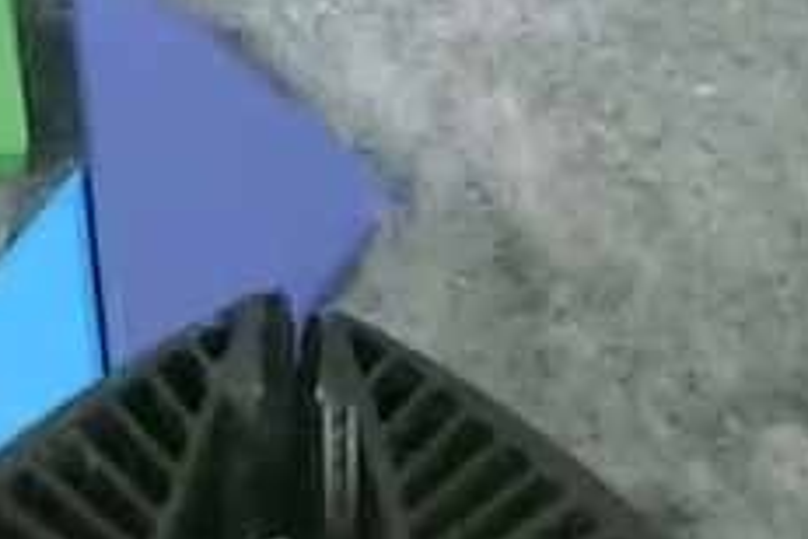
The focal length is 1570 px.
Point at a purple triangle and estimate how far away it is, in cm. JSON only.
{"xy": [229, 194], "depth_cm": 17.2}
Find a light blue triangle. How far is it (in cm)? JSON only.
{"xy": [12, 358], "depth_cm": 16.4}
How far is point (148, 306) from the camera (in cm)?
16.7
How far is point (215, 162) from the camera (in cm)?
17.3
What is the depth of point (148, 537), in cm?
10.4
